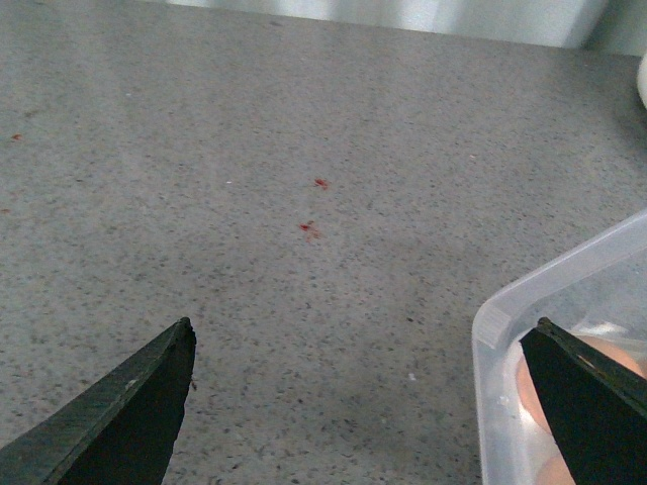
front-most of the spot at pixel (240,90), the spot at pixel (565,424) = the spot at pixel (565,424)
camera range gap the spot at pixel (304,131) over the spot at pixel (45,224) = 78 millimeters
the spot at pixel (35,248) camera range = 243 millimeters
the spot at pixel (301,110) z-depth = 354 millimeters
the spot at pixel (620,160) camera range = 327 millimeters
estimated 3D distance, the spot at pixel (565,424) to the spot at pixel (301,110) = 319 millimeters
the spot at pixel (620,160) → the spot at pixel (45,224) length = 430 millimeters
